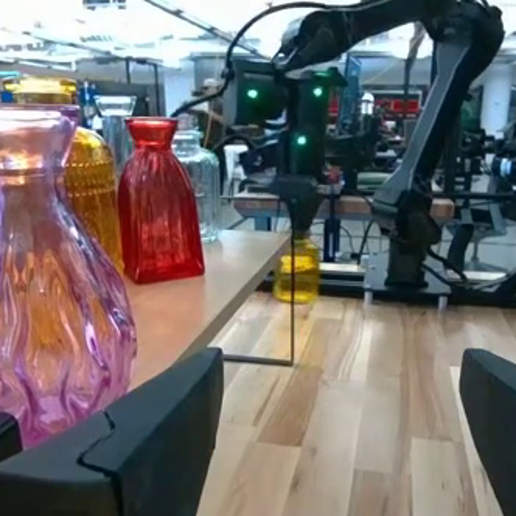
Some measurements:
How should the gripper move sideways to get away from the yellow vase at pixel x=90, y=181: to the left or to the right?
right
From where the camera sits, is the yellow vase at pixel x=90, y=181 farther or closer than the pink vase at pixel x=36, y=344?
farther
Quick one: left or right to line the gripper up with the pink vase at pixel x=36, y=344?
left
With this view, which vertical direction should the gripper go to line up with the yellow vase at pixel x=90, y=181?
up
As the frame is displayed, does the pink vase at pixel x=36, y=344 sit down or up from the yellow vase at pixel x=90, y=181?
down
